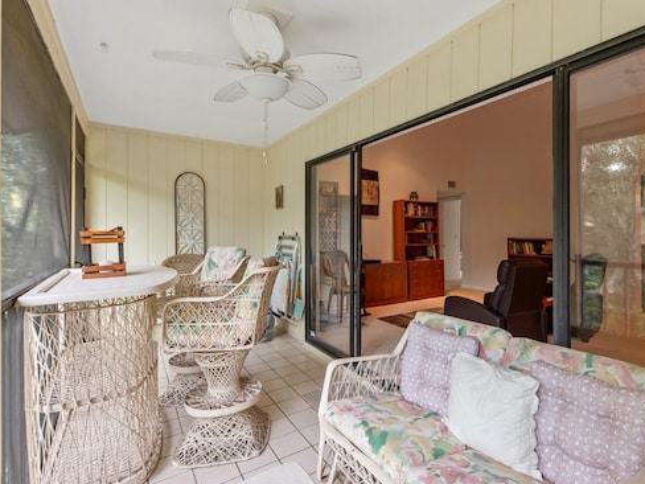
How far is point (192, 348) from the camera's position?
2.18 m

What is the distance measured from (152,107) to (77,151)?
935mm

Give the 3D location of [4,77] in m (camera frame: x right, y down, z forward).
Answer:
(-1.32, -0.69, 1.58)

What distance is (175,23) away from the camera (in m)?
2.27

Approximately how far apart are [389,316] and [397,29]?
3841 mm

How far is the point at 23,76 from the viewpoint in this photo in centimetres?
186

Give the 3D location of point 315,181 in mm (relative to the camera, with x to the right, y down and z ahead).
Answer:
(-61, -707, 4041)

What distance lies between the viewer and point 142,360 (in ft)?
6.33

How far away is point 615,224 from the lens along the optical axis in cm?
147

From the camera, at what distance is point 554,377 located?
4.11ft

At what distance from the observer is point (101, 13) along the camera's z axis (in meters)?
2.22

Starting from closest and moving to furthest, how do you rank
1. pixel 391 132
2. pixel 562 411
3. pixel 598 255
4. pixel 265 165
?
pixel 562 411
pixel 598 255
pixel 391 132
pixel 265 165

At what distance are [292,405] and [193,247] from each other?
311 cm

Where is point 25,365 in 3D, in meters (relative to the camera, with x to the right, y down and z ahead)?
(-1.29, 0.54, 1.65)

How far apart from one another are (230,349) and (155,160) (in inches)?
141

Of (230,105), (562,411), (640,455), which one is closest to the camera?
(640,455)

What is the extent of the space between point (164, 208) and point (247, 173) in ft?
4.17

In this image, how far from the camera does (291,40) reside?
237 centimetres

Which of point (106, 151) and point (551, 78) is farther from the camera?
point (106, 151)

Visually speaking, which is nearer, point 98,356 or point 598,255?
point 598,255

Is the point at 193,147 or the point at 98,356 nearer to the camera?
the point at 98,356

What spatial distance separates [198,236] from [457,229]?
5.18 m

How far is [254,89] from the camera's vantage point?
2.06 meters
